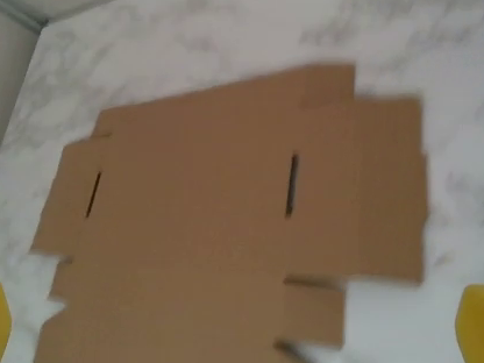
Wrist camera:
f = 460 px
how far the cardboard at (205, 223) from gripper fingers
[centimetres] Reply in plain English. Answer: The cardboard at (205, 223) sits 37.2 cm from the gripper's fingertips.
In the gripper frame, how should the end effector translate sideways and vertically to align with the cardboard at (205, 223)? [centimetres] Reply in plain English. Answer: The sideways and vertical offset from the gripper's axis to the cardboard at (205, 223) is 2.9 cm left and 20.7 cm down.
